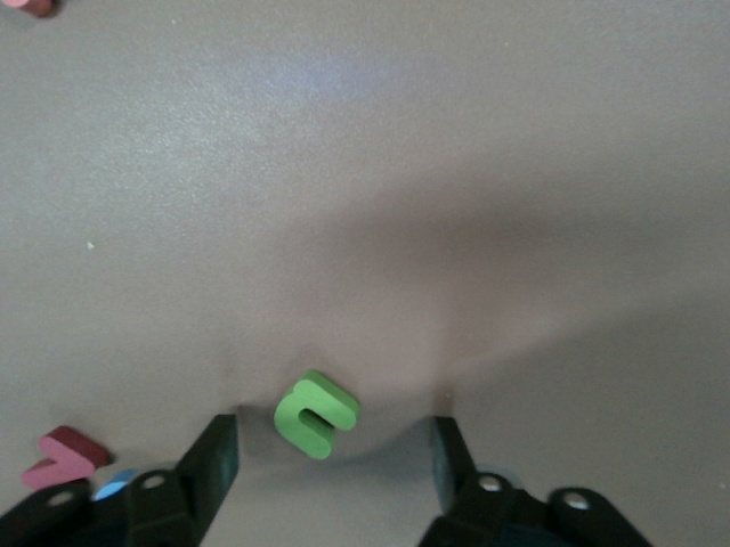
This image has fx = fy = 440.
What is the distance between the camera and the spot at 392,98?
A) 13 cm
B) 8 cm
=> A
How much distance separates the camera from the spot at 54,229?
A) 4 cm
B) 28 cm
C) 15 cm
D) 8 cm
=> C
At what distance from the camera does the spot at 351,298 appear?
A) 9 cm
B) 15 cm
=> B
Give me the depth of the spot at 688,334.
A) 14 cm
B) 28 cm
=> A
